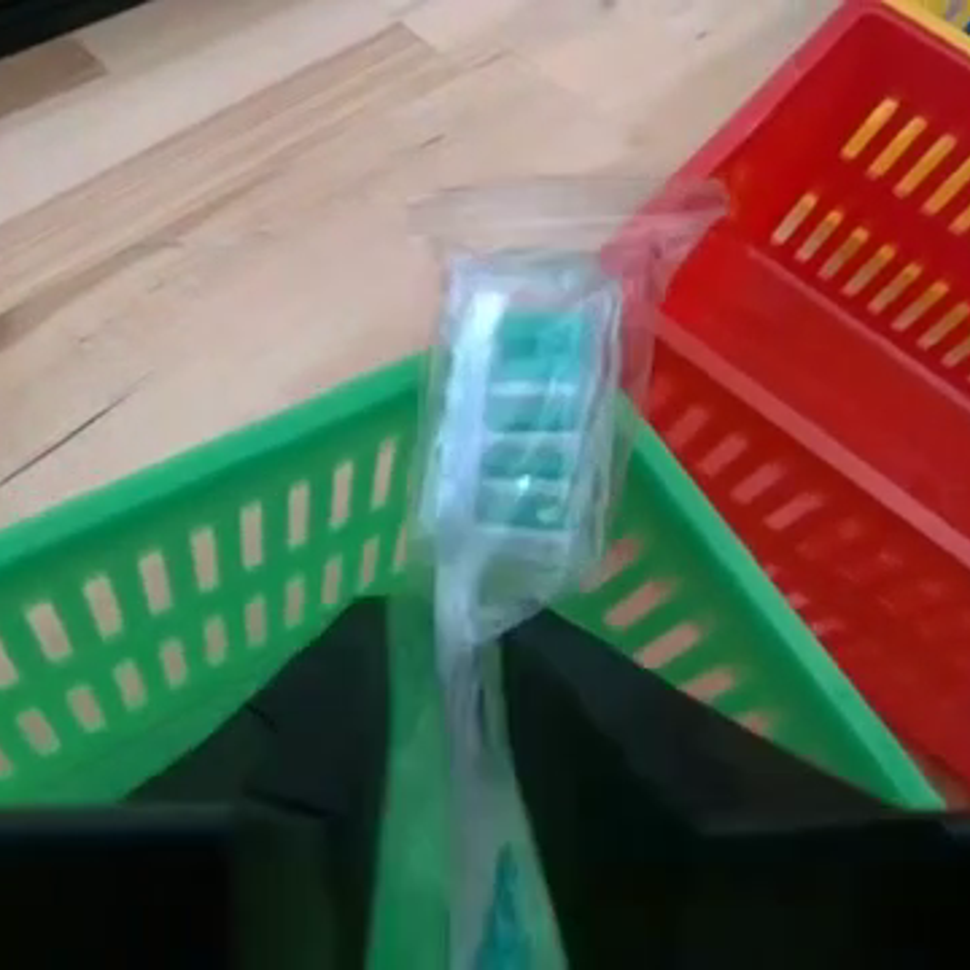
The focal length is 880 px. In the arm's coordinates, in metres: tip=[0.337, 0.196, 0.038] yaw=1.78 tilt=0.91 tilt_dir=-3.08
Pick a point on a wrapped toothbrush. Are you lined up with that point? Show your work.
Wrapped toothbrush: pixel (513, 429)
Where the gripper would land if it went straight down: (451, 645)
Gap right in the image ≈ 0.003 m
Gap up in the image ≈ 0.018 m
Image right, in the arm's axes = (cos(yaw), sin(yaw)) = (cos(1.78), sin(1.78)) = (-0.208, 0.978)
Image up, in the arm's axes = (-sin(yaw), cos(yaw)) = (-0.978, -0.208)
Move = gap right × image right + gap up × image up = 0.003 × (-0.208, 0.978) + 0.018 × (-0.978, -0.208) = (-0.018, -0.001) m
New position = tip + move = (0.337, 0.196) + (-0.018, -0.001) = (0.319, 0.195) m
Length of the move = √((-0.018)² + (-0.001)²) = 0.018 m
Lined up (within 0.02 m)? 0.018 < 0.02, so yes
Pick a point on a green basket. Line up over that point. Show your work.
Green basket: pixel (176, 648)
Where the gripper would land if it went straight down: (451, 645)
Gap right in the image ≈ -0.034 m
Gap up in the image ≈ 0.006 m
Image right, in the arm's axes = (cos(yaw), sin(yaw)) = (cos(1.78), sin(1.78)) = (-0.208, 0.978)
Image up, in the arm's axes = (-sin(yaw), cos(yaw)) = (-0.978, -0.208)
Move = gap right × image right + gap up × image up = -0.034 × (-0.208, 0.978) + 0.006 × (-0.978, -0.208) = (0.001, -0.035) m
New position = tip + move = (0.337, 0.196) + (0.001, -0.035) = (0.338, 0.161) m
Length of the move = √(0.001² + (-0.035)²) = 0.035 m
Lined up before moving (within 0.02 m)? 0.035 ≥ 0.02, so no
